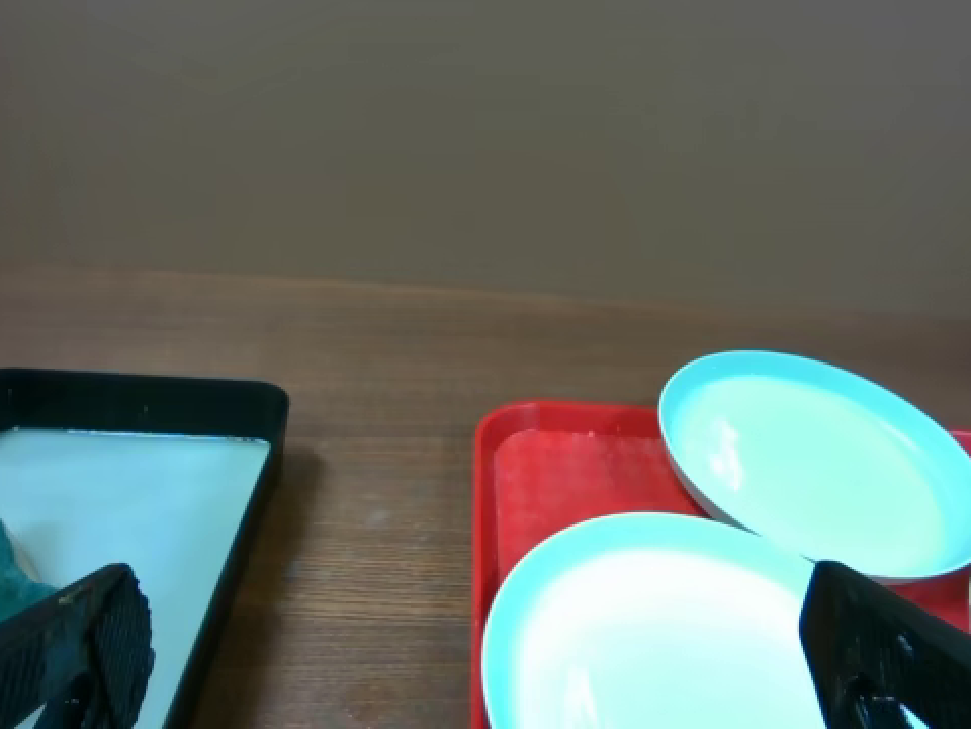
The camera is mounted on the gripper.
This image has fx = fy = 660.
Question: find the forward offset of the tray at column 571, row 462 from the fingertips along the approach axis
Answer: Around 25.9 centimeters.

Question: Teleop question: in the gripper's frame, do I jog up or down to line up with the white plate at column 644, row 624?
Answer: Down.

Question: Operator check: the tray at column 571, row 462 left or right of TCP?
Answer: Right.

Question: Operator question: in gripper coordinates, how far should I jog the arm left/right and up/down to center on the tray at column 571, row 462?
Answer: Right 5.8 centimeters, then down 15.4 centimeters.

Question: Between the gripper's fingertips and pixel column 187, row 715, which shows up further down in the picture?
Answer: Pixel column 187, row 715.

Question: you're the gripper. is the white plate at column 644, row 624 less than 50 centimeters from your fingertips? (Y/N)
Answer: Y.

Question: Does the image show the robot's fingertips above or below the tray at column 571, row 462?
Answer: Below.

